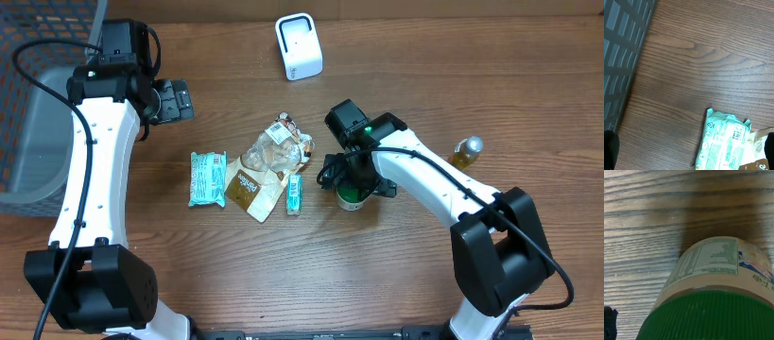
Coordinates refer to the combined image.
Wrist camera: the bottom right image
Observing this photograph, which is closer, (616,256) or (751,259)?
(751,259)

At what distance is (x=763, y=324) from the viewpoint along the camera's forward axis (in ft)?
0.213

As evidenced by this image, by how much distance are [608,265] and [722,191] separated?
9.6 cm

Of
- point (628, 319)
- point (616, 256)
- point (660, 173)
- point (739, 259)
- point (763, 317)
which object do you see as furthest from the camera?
point (628, 319)

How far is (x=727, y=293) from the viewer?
0.075 metres

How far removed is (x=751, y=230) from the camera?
0.125 m

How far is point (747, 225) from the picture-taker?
0.124m

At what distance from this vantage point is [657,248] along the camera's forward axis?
14.3 cm

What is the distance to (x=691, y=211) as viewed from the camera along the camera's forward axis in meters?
0.128

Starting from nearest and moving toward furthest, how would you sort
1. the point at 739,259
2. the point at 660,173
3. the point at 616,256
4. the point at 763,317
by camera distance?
the point at 763,317, the point at 739,259, the point at 660,173, the point at 616,256

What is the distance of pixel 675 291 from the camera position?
0.085 metres

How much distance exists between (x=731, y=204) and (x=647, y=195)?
0.168 feet

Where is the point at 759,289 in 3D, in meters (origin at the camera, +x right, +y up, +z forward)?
(0.028, -0.014, 0.080)

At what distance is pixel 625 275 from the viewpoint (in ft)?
0.518

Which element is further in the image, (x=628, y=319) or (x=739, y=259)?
(x=628, y=319)

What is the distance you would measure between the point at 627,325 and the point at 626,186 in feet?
0.359

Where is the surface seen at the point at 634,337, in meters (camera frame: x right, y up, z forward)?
(-0.043, -0.068, 0.183)

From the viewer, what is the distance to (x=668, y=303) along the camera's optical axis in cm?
8.0

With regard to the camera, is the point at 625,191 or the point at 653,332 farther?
the point at 625,191

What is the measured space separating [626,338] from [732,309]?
14.3 centimetres

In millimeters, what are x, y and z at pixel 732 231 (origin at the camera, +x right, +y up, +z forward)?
(28, 15, 128)

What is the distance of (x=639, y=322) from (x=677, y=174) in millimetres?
118
